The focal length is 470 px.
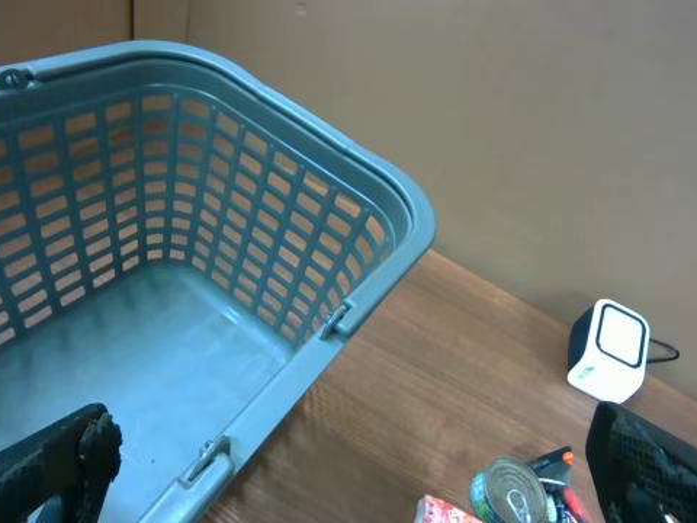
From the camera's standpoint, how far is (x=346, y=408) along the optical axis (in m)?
0.540

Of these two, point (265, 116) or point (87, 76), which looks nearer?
point (87, 76)

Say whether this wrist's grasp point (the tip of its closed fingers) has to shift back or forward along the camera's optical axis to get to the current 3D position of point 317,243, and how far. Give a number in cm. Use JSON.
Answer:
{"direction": "forward", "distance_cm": 34.8}

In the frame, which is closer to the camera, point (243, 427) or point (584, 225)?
point (243, 427)

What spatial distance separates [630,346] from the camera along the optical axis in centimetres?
65.8

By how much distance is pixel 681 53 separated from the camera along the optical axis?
521 mm

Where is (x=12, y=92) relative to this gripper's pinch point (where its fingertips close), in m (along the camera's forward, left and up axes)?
(0.225, 0.229, 0.149)

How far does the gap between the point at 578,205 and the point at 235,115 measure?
0.494 m

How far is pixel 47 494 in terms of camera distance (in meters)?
0.076

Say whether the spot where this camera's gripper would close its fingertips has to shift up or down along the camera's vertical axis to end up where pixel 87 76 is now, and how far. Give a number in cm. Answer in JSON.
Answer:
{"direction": "up", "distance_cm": 17.6}

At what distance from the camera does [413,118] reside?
27.33 inches

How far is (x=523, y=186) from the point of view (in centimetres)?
68.3

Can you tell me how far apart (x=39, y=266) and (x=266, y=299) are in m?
0.214

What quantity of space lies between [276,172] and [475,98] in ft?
1.146

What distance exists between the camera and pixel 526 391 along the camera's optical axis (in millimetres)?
642

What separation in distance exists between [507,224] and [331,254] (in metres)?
0.393

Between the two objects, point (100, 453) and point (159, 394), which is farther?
point (159, 394)

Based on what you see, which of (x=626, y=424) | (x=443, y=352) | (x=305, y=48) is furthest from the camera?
(x=305, y=48)

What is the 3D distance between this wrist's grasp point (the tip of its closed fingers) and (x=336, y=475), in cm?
43.2

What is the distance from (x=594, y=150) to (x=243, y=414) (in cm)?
58.7

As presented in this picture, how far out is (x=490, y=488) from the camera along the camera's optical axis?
49.2cm

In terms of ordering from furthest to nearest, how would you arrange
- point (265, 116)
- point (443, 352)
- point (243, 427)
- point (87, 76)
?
point (443, 352), point (265, 116), point (87, 76), point (243, 427)

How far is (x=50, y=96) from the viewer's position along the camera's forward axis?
0.343 metres

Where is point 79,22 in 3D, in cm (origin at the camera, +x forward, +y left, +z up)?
(59.7, 34.2, 30.4)

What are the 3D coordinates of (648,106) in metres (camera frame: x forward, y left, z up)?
(0.563, -0.364, 0.188)

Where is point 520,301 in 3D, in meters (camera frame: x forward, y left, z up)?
(0.768, -0.282, -0.065)

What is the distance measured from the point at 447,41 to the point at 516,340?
43.5 cm
